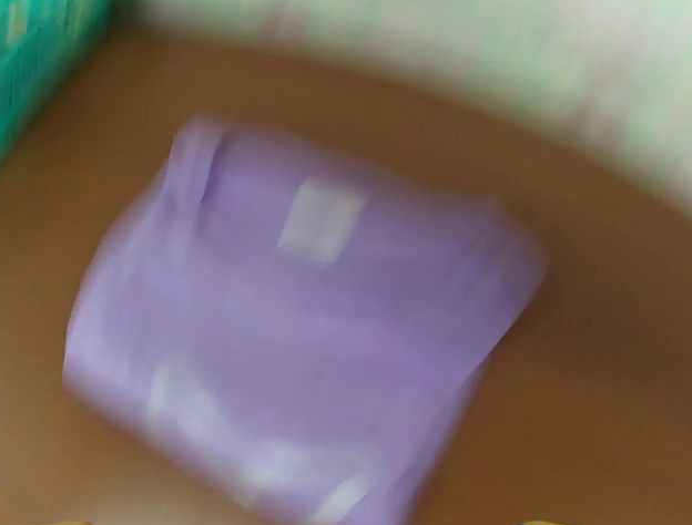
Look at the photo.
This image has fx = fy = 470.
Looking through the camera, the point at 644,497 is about 225 mm away.
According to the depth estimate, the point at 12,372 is 287 mm from the camera.
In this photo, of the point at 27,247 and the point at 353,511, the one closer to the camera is the point at 353,511.
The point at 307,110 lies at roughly 349 mm from the camera.
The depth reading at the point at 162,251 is 312 mm.
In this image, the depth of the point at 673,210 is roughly 299 mm.
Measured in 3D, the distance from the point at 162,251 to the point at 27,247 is 142 mm.
